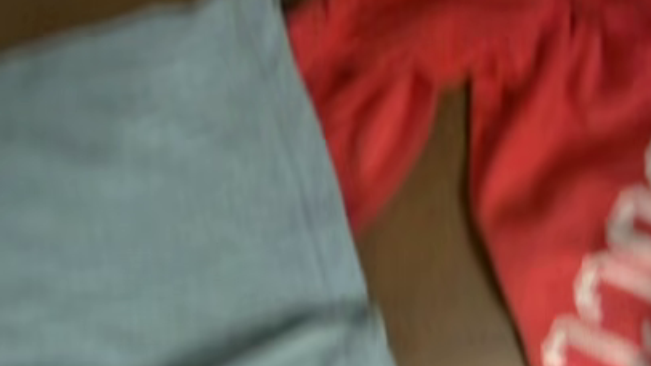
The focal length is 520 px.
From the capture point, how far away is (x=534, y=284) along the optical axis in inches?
9.81

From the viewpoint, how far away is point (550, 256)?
24.7 cm

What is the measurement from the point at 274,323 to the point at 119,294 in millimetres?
86

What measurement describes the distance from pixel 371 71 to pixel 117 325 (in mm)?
190

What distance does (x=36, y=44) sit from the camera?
0.959ft

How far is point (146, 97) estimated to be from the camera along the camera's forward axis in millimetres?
286

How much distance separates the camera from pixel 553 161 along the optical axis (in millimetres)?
259

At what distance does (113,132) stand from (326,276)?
14.0 cm

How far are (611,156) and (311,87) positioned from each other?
0.491 ft

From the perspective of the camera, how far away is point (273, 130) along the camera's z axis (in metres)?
0.277

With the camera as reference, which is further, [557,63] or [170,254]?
[170,254]

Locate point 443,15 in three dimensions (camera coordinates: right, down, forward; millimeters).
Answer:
(55, -78, 251)

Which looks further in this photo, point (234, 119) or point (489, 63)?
point (234, 119)

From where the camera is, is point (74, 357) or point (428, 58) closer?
point (428, 58)

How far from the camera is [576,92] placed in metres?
0.255

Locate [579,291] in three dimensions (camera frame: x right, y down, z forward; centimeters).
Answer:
(12.1, 5.2, 24.5)

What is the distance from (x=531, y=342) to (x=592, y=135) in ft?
0.347

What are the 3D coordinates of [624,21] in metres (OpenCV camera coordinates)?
(0.135, -0.073, 0.241)

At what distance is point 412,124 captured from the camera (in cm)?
27.1

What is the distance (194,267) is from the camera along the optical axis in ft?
0.908

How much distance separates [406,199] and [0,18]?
0.247 metres
